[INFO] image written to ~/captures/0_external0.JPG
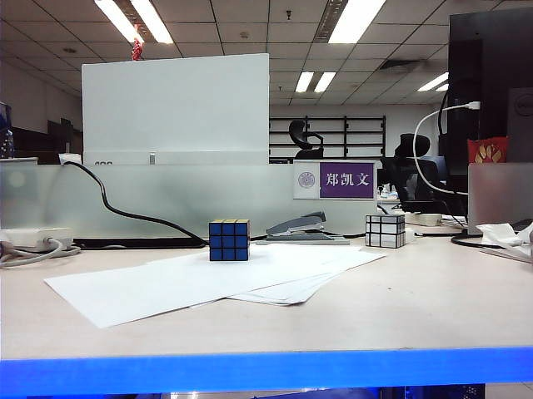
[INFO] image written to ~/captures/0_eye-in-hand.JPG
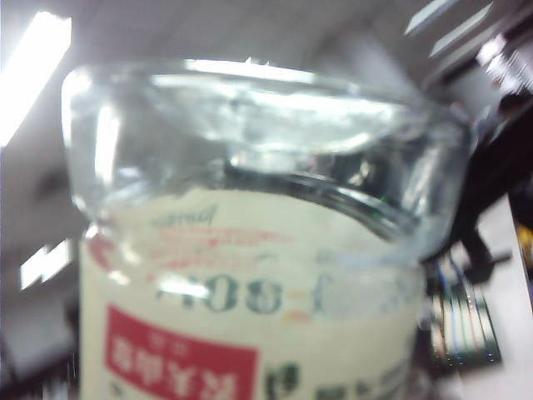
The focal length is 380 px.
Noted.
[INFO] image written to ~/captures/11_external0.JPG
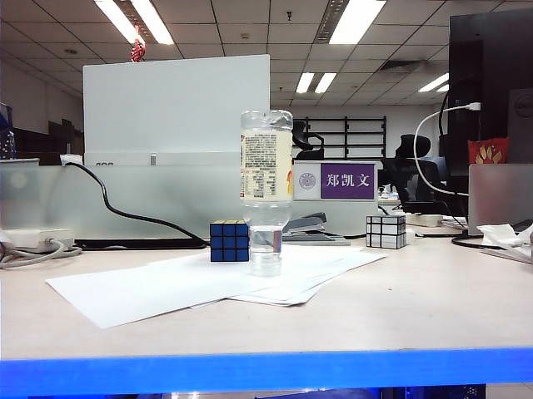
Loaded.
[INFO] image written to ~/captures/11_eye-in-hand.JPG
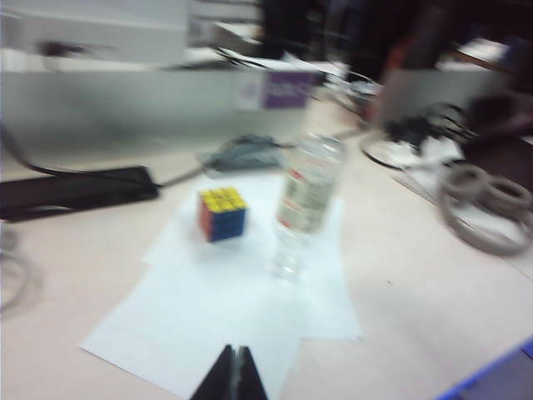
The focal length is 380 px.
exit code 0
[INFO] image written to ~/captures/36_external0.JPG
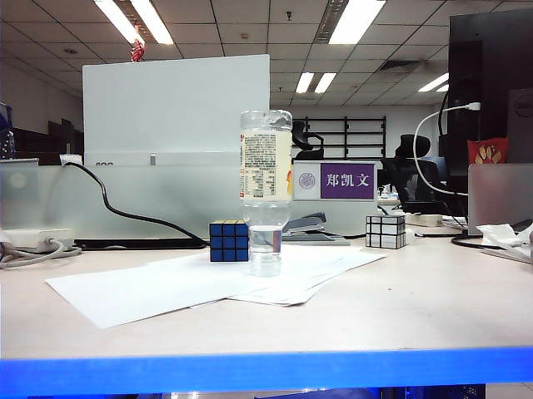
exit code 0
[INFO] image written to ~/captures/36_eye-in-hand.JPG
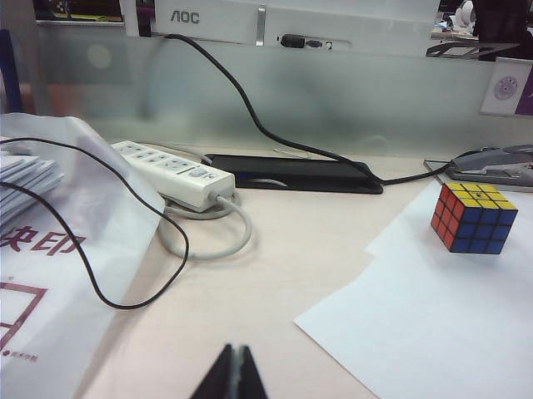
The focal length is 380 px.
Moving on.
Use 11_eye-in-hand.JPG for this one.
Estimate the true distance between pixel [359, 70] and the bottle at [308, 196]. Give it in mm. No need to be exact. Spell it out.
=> Seven hundred eighty-nine millimetres
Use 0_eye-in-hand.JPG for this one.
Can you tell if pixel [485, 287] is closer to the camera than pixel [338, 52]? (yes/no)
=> Yes
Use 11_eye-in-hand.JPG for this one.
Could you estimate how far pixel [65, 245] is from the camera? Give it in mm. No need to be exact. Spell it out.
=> Five hundred six millimetres
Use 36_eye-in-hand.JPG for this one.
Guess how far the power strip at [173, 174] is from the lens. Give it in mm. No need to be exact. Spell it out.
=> Four hundred thirty-eight millimetres
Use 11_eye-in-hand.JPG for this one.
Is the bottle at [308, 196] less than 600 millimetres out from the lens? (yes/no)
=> Yes
